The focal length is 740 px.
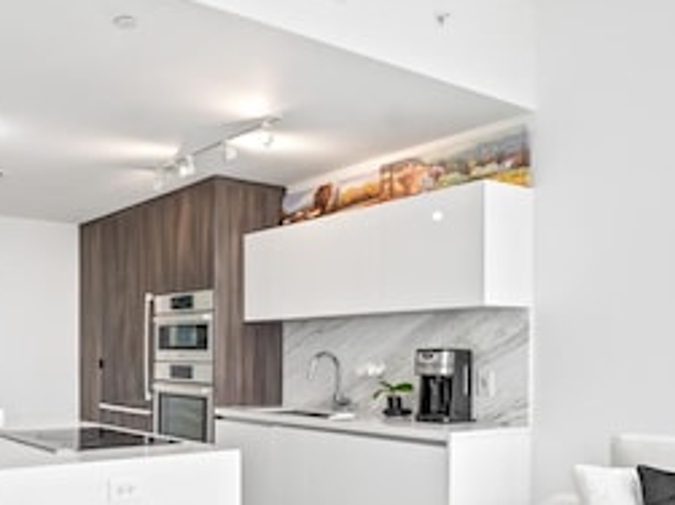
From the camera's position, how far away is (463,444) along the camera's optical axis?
3619 millimetres

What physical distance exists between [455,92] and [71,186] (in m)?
2.78

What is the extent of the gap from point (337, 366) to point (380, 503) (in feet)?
4.05

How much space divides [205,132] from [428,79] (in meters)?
1.23

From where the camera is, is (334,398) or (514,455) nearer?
(514,455)

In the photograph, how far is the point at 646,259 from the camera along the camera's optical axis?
377 cm

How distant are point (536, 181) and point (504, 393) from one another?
1.09 meters

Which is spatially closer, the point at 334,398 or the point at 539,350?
the point at 539,350

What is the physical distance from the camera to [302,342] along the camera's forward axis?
16.7ft

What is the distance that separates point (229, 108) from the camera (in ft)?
12.3

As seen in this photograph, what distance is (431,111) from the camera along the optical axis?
4.01m

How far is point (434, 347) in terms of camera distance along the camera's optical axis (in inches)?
172

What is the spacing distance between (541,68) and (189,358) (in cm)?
268

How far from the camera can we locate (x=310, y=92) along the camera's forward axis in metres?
3.57

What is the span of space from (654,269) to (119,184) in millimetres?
3251

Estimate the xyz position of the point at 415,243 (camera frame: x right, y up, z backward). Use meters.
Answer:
(0.36, 0.03, -4.15)

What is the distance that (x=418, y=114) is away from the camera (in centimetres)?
403

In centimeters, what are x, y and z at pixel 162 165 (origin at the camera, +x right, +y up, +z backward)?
(-112, 55, -466)

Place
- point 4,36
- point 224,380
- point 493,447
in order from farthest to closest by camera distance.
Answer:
1. point 224,380
2. point 493,447
3. point 4,36

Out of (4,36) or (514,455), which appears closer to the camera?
(4,36)

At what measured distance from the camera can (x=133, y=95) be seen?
3436 mm

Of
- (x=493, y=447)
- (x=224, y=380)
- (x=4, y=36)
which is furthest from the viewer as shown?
(x=224, y=380)

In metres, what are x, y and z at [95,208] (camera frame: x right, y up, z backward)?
(-1.98, 0.37, -5.88)
